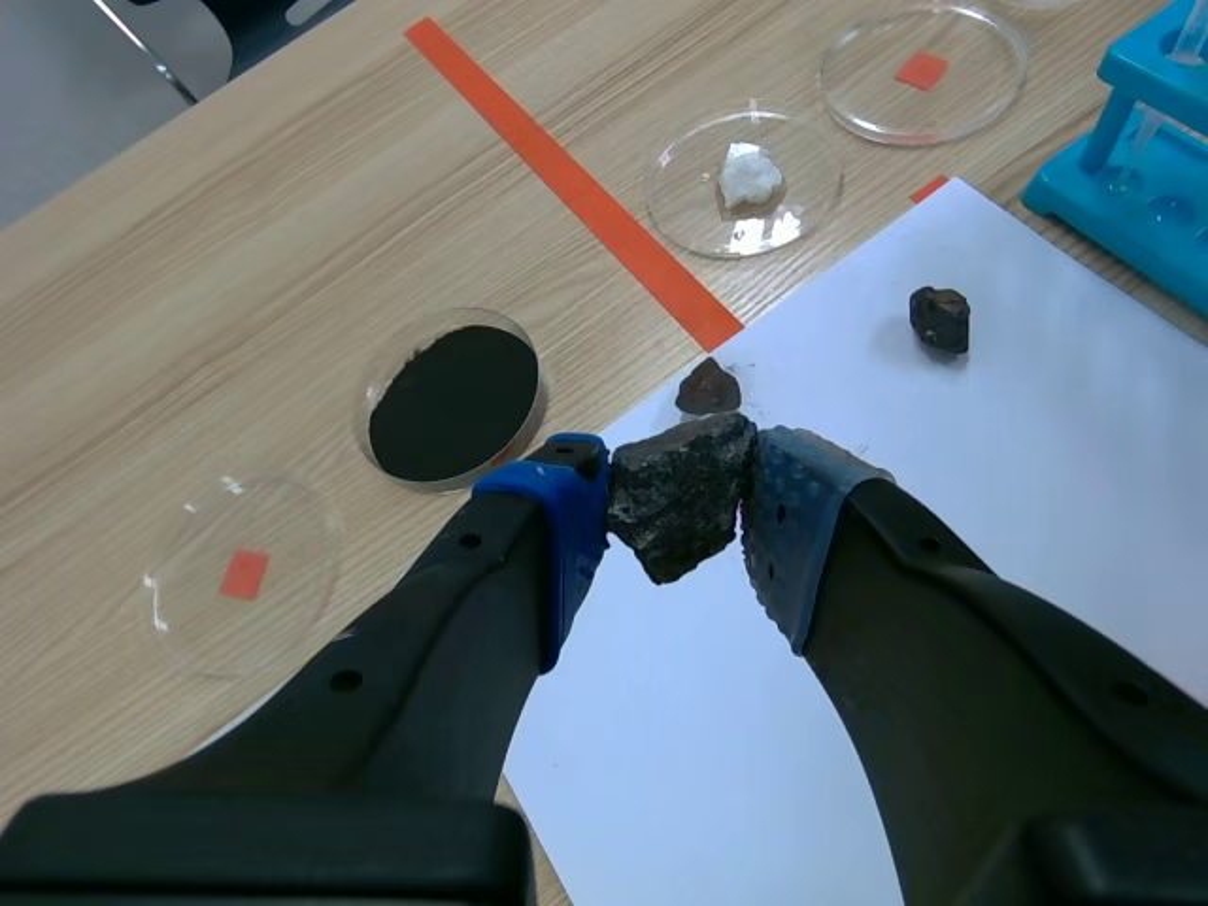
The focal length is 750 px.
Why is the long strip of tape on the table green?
The long strip of tape is not green; it is orange-red.
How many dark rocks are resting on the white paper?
There are two dark rocks resting on the paper.
How wide do my fingers need to spread to hold the dark mineral at (676, 489) (cm)? Just the number.
2.7
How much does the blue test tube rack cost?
Can't tell from the photo.
What depth would a depth sensor at the camera report for the dark mineral at (676, 489) (cm)? Just the number.
13.1
